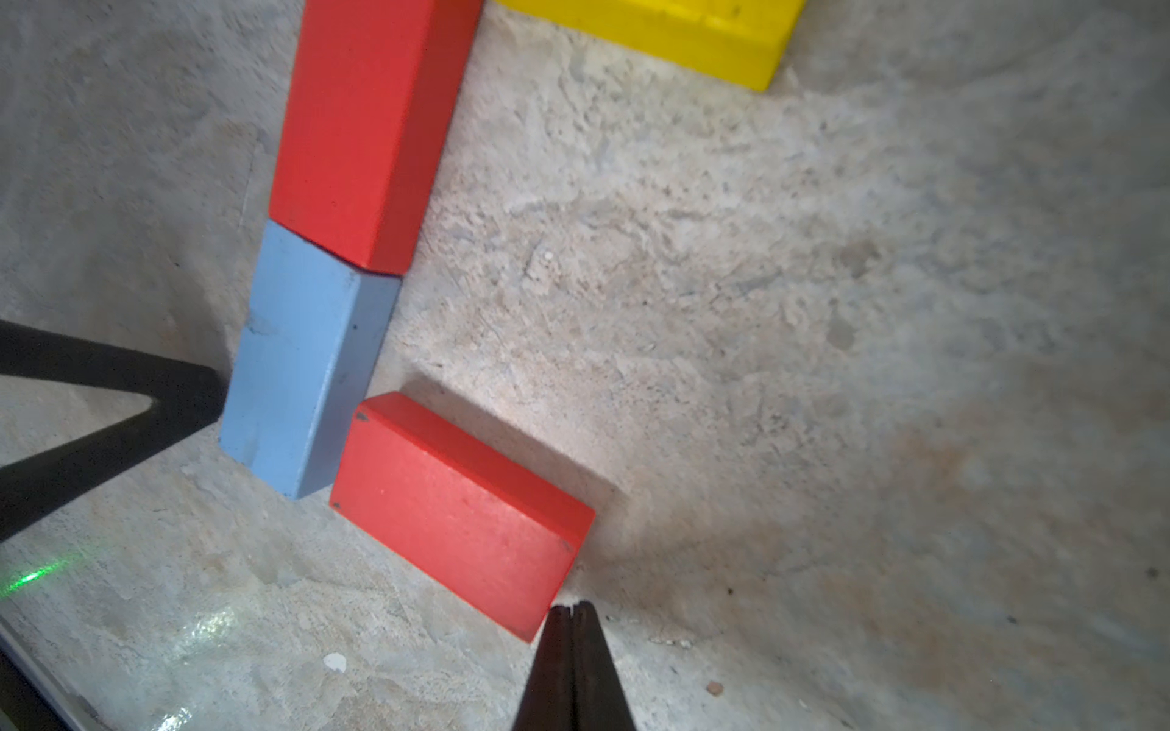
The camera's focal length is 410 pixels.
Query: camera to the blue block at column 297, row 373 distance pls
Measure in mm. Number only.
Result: 100
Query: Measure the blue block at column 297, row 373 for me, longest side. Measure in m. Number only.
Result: 0.061
